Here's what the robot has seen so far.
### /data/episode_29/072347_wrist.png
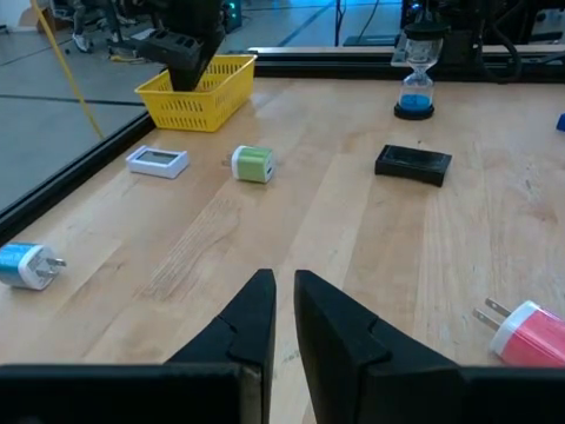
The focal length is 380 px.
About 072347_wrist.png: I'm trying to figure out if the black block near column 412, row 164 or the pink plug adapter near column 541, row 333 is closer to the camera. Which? The pink plug adapter
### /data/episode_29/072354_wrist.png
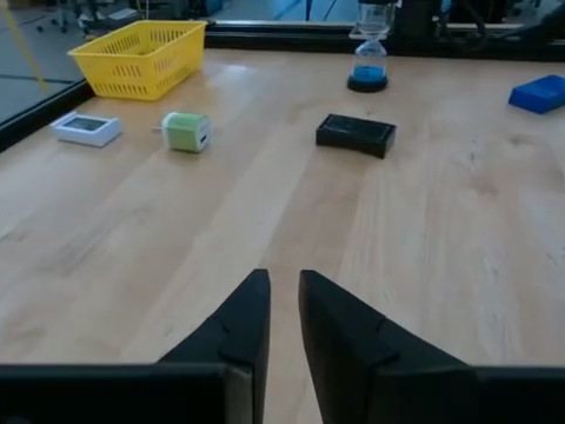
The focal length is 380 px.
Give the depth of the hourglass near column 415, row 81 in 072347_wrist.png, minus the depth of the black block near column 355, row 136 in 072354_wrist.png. 12.3 centimeters
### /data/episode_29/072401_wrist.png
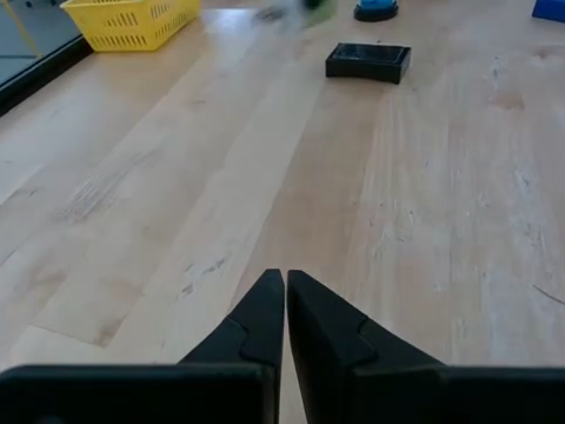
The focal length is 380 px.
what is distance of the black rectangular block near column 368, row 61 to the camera 30.1 centimeters
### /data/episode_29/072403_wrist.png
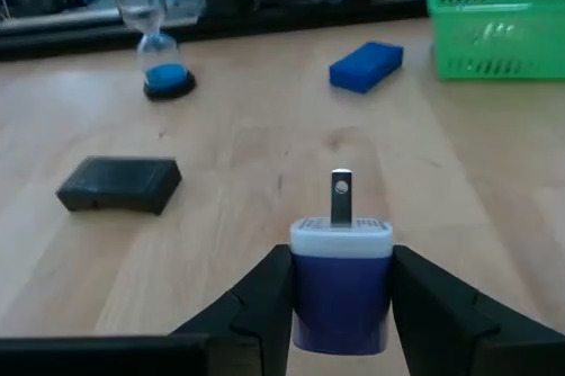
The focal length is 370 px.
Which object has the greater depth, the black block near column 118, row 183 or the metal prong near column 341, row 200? The black block
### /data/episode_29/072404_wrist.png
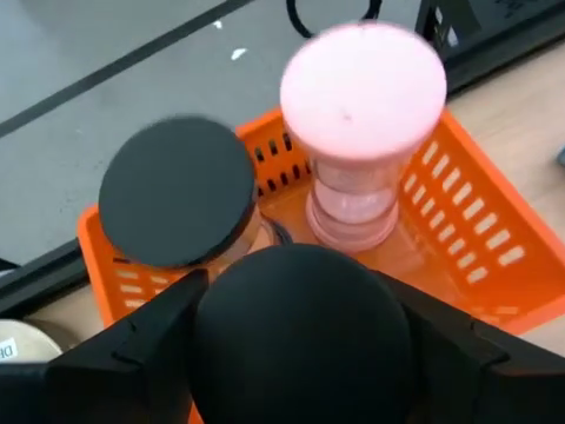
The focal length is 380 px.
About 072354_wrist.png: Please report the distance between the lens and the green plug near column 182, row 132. 33.5 centimeters
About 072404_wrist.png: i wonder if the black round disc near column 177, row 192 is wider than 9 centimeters No
